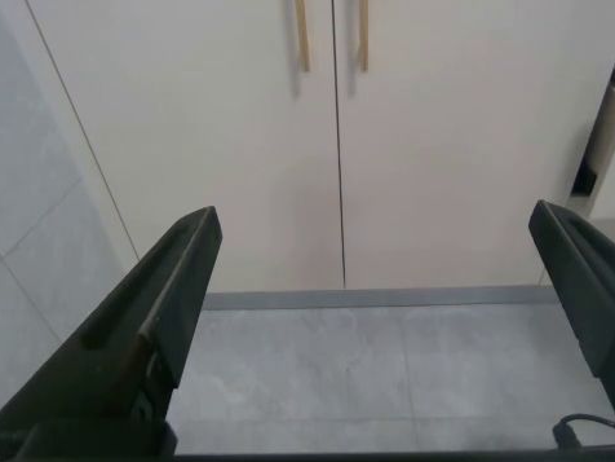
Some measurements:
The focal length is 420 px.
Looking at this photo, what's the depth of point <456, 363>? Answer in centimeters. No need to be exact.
87

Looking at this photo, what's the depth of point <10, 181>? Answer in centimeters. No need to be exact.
64

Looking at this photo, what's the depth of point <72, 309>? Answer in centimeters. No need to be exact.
75

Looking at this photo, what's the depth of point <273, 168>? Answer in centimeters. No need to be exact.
75

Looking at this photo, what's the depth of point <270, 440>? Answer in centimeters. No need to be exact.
79

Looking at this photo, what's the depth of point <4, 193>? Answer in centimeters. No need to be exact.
62

